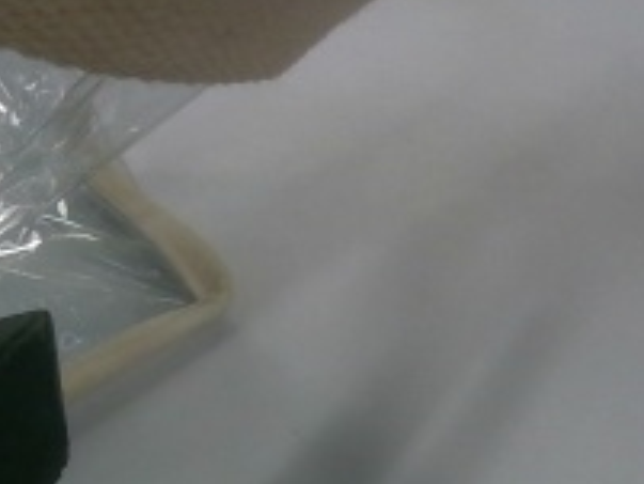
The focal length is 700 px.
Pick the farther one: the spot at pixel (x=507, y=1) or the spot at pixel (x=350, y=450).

That's the spot at pixel (x=507, y=1).

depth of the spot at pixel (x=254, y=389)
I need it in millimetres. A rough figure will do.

Estimated at 164mm.

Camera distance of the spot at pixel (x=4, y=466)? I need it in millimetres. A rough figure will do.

74mm or so.

